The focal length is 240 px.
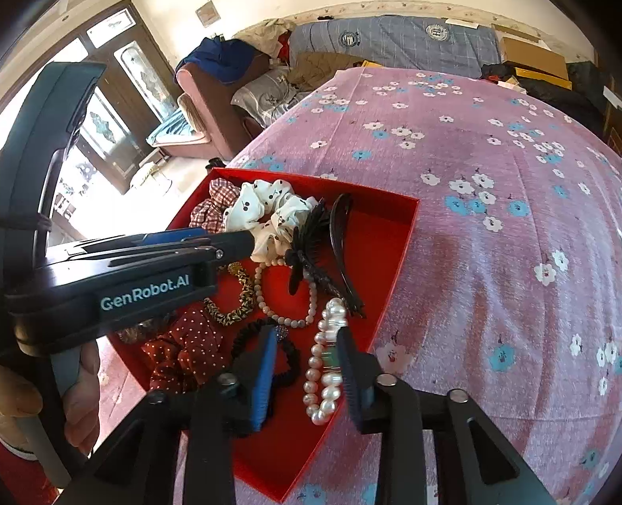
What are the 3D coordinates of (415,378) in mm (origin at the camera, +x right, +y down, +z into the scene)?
(72, 85, 139)

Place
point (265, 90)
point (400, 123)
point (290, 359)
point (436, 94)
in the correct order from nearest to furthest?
point (290, 359) < point (400, 123) < point (436, 94) < point (265, 90)

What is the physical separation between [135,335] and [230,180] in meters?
0.20

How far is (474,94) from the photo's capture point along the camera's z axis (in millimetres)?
324

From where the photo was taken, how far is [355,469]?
0.11 meters

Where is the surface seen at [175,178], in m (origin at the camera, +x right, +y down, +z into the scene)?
(-1.345, -0.763, 2.104)

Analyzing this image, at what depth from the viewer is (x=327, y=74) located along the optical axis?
1249 mm

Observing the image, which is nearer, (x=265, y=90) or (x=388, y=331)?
(x=388, y=331)

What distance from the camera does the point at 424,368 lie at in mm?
141

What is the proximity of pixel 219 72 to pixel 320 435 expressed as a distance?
177.8cm

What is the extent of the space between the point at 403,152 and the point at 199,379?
0.31 meters

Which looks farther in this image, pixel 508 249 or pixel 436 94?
pixel 436 94

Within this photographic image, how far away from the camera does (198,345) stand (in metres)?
0.16

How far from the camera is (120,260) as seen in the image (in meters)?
0.07

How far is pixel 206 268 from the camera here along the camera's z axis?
8.3cm

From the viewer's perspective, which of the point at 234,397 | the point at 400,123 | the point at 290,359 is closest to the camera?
the point at 234,397

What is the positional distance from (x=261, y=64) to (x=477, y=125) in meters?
1.78

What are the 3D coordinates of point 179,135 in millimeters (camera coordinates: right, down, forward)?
(-1180, -1085, 1797)

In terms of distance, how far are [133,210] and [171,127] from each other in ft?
3.24

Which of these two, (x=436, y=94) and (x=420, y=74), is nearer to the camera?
(x=436, y=94)

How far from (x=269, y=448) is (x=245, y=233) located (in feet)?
0.50

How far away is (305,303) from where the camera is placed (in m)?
0.19

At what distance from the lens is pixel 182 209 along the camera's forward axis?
0.25m
